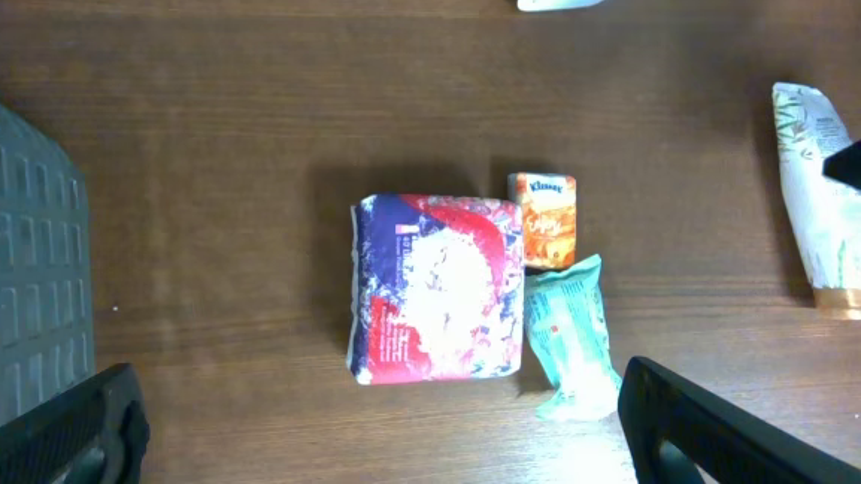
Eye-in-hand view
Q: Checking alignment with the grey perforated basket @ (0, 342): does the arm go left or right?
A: Left.
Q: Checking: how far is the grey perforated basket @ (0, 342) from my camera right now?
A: Approx. 0.234 meters.
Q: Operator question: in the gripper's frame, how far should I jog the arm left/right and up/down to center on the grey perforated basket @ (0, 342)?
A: Left by 0.187 meters / down by 0.086 meters.
